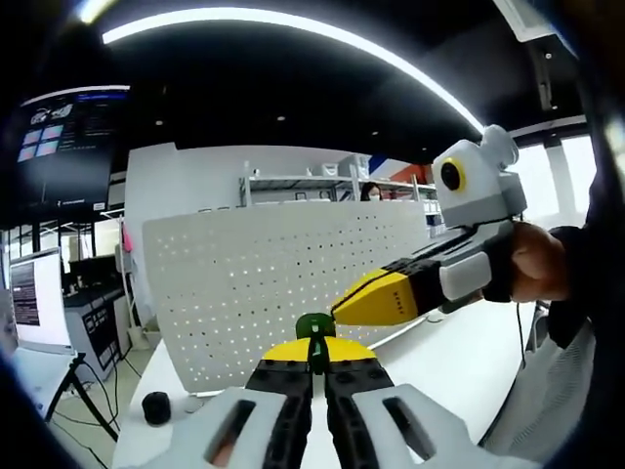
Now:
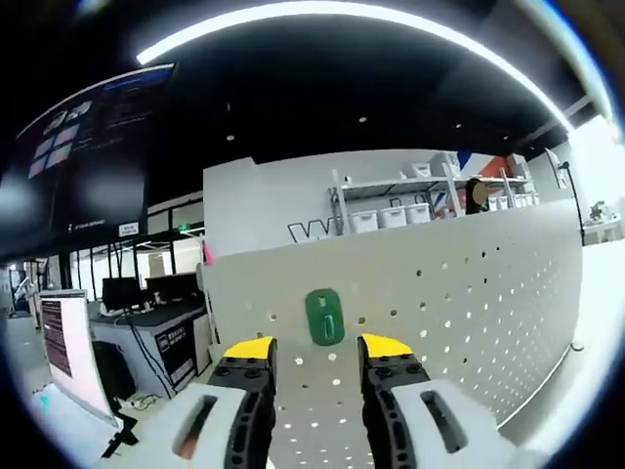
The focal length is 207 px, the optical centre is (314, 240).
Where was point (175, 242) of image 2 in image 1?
[96, 224]
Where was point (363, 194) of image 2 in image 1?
[271, 186]
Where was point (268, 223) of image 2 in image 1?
[180, 208]
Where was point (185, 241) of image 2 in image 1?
[105, 223]
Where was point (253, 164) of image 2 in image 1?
[175, 149]
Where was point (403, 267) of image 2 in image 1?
[218, 226]
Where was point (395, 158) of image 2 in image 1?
[305, 156]
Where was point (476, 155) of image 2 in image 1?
[390, 161]
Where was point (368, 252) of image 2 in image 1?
[203, 219]
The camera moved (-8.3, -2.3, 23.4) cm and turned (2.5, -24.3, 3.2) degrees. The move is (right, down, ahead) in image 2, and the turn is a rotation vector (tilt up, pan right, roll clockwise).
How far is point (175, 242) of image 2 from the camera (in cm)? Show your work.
Same point in image 1: (96, 224)
Lens distortion: too large to triangulate
Depth ≈ 315.2 cm
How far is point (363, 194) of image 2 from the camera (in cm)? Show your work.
Same point in image 1: (271, 186)
Lens distortion: small
Corrected for the turn = (271, 186) rotated by (-2.5, 24.3, -3.2) degrees = (357, 196)
Parallax in x = 357 - 363 = -6 px, too small to triangulate
Depth ≈ 249.0 cm
